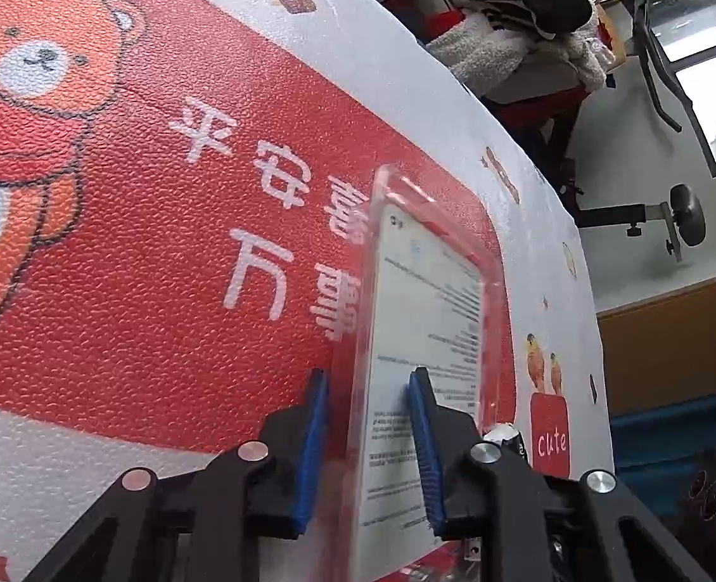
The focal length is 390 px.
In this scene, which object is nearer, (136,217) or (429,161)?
(136,217)

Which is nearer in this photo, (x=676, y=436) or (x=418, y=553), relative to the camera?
(x=418, y=553)

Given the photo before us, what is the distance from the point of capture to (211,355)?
0.10 meters

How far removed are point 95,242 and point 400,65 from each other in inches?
9.57

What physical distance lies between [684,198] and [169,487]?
4.516ft

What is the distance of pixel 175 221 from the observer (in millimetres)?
107

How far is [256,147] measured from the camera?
137mm

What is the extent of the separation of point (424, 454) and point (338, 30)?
0.773 feet

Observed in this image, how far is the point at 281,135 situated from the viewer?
0.15 meters

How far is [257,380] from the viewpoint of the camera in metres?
0.11

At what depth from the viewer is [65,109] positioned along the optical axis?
0.08 meters

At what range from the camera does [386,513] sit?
11.4 cm

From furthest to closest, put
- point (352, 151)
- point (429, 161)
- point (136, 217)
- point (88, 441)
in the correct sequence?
1. point (429, 161)
2. point (352, 151)
3. point (136, 217)
4. point (88, 441)

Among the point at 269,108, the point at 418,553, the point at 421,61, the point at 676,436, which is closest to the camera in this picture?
the point at 418,553

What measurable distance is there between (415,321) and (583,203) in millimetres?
1470

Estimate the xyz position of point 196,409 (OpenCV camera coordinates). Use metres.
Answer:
(-0.044, 0.033, 0.097)

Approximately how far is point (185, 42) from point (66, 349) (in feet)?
0.40

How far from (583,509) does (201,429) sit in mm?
95

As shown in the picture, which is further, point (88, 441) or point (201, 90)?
point (201, 90)

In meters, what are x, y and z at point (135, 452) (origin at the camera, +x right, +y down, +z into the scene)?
(-0.057, 0.041, 0.081)

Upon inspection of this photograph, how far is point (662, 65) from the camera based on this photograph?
696mm

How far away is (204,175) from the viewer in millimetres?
117

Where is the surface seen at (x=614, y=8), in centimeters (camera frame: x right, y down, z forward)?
(105.4, -115.3, 101.6)
